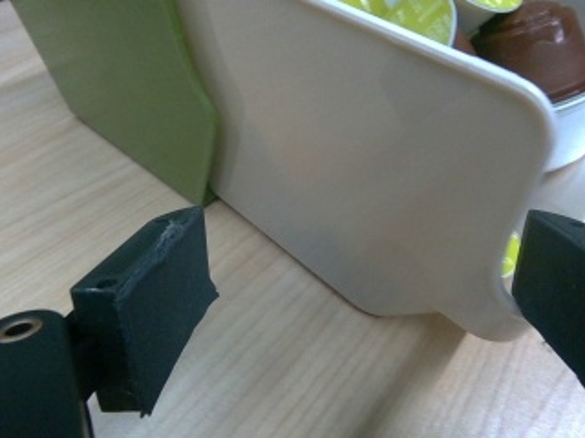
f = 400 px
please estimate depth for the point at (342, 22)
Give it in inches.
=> roughly 3.0 in
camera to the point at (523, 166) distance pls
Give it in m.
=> roughly 0.068 m
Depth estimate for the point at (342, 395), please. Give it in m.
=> roughly 0.138 m
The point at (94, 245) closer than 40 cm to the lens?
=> yep
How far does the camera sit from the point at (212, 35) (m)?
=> roughly 0.114 m
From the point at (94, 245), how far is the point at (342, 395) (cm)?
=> roughly 12.7 cm
